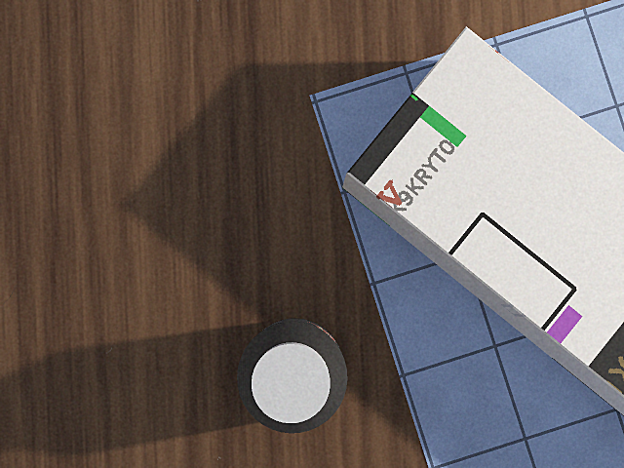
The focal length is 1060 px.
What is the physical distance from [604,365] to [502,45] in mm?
162

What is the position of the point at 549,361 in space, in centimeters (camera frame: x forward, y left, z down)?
(49.3, -11.1, 5.9)

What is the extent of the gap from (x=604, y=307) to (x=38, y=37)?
287 millimetres

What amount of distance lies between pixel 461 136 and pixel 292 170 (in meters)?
0.096

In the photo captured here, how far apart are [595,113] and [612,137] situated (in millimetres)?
14

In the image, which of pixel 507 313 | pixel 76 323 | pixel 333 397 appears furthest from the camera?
pixel 76 323

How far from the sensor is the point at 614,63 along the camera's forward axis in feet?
1.643

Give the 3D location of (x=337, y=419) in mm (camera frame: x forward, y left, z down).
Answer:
(492, -12, 86)

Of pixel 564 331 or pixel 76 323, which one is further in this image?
pixel 76 323

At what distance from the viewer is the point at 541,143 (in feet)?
1.423

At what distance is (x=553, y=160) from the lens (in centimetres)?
43.3

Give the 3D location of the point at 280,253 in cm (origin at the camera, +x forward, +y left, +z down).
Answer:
(49.7, 1.5, 0.9)

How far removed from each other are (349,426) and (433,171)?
0.438 ft

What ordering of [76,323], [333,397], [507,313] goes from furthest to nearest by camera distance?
1. [76,323]
2. [507,313]
3. [333,397]

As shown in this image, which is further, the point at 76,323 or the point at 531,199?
the point at 76,323

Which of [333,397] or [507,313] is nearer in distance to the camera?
[333,397]

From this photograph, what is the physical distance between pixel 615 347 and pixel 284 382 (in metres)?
0.137

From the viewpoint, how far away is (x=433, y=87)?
0.435 metres

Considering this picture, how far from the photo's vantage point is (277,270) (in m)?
0.496

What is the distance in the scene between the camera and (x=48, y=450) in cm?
49.2

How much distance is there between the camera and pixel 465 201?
1.419ft

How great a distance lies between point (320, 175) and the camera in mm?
499

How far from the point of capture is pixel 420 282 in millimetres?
495
